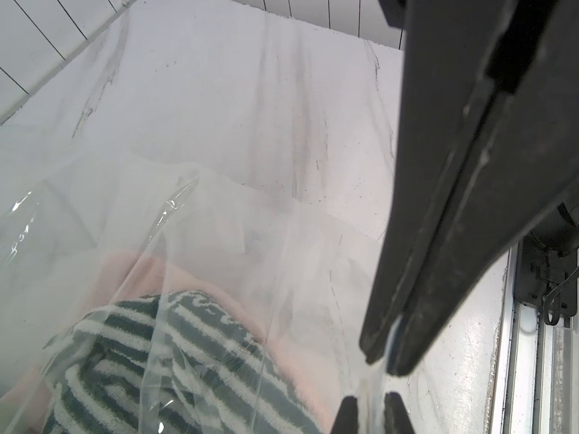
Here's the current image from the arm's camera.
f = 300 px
1. Between the bag at column 51, row 225 and the spot at pixel column 109, row 87, which is further from where the shot was taken?
the spot at pixel column 109, row 87
2. What distance is there between the bag at column 51, row 225 and the spot at pixel column 281, row 138?
282 millimeters
3. Report the depth value at the spot at pixel column 519, row 281.
300 millimeters
4. Looking at this photo, would you say the spot at pixel column 355, row 87 is nearer to the camera than the spot at pixel column 312, row 234? True or false?
false
5. Let me know the depth of the spot at pixel column 281, row 138.
439 millimeters
6. Does the gap between the lens and the spot at pixel column 28, row 3 exceed 200 millimeters? True or false?
true
7. distance from camera to the spot at pixel column 214, row 228?
389 millimeters
